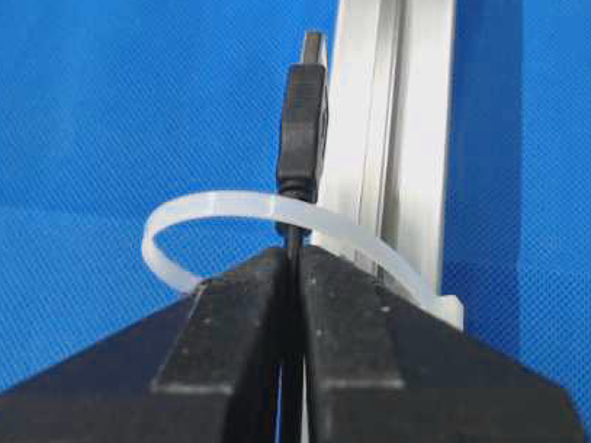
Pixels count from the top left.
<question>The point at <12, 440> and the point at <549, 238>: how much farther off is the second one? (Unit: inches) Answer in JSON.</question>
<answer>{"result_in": 6.2}</answer>
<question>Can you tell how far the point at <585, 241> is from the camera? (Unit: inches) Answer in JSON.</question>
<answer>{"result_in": 9.1}</answer>
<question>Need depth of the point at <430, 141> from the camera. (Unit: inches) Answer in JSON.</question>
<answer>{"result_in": 8.3}</answer>
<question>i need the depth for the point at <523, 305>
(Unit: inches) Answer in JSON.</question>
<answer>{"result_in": 8.8}</answer>
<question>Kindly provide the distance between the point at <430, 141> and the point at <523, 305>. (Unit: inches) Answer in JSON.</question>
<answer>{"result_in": 1.8}</answer>
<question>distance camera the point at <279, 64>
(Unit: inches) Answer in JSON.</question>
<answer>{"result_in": 10.2}</answer>
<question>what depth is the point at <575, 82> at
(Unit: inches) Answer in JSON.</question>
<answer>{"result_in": 10.1}</answer>
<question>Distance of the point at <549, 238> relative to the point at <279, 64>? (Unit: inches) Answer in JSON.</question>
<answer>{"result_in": 3.4}</answer>
